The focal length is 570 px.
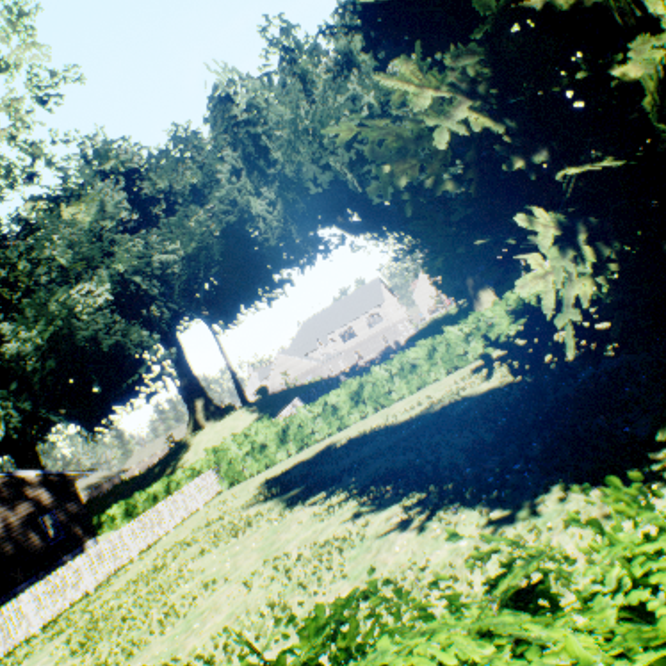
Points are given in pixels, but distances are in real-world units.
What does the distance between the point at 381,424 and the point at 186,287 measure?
32956 mm

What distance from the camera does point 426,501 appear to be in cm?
1081

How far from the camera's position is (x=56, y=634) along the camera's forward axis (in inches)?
708

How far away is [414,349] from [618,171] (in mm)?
21271

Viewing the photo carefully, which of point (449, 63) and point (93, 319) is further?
point (93, 319)

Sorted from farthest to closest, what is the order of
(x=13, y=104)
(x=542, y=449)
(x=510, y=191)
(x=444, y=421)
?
(x=13, y=104), (x=444, y=421), (x=542, y=449), (x=510, y=191)

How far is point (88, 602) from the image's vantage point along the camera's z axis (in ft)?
67.2

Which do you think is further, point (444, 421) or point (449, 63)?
point (444, 421)

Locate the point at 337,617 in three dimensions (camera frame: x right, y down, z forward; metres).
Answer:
(0.02, 1.12, 2.49)

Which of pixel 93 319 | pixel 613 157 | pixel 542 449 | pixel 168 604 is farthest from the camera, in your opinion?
pixel 93 319

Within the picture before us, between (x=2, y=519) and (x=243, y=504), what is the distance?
15.8 m

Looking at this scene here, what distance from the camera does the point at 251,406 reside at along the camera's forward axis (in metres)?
56.3

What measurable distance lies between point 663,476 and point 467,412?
9461mm

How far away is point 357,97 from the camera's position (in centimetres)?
3209

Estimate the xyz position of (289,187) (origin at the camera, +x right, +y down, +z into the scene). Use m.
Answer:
(-2.91, -9.85, 37.06)

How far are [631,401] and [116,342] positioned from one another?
38232mm

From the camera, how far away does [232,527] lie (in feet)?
62.3

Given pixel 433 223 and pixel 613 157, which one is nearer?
pixel 613 157

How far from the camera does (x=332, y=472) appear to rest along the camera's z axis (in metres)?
19.1

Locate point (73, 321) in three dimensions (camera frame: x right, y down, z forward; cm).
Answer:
(-1661, -94, 3643)

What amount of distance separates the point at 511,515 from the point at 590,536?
1.70 m

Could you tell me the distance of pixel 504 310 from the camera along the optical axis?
87.0ft

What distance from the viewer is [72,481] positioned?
3503 centimetres
